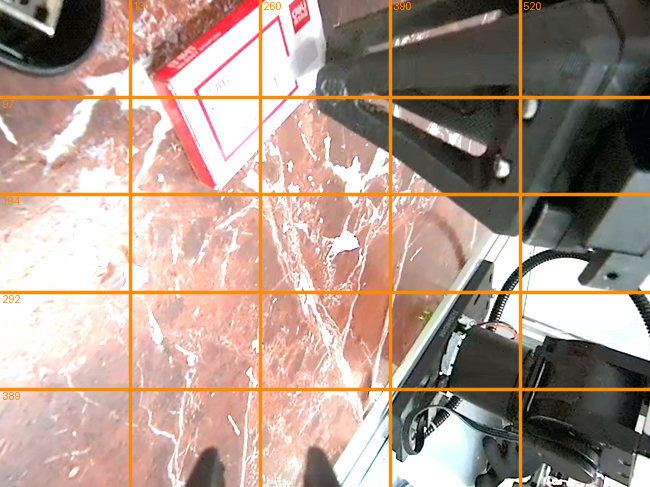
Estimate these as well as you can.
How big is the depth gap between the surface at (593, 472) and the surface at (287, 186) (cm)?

~18 cm

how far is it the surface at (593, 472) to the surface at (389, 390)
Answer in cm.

~15 cm

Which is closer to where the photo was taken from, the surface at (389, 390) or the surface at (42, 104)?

the surface at (42, 104)

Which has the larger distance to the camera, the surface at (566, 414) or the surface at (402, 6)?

the surface at (566, 414)

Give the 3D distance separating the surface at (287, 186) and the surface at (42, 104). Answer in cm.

~11 cm

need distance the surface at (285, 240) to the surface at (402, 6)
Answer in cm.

~10 cm

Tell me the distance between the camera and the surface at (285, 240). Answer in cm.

~21 cm

